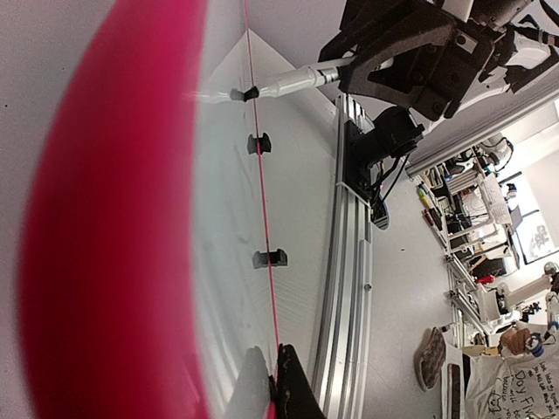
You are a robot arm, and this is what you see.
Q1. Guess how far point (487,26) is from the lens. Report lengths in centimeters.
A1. 13.0 cm

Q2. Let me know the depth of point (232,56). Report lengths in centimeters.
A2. 44.5 cm

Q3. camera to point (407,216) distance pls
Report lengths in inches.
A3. 26.1 in

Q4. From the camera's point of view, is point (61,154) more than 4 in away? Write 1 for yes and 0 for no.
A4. 1

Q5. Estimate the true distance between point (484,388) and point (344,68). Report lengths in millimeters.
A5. 1074 mm

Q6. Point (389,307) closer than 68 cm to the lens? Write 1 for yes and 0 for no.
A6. 1

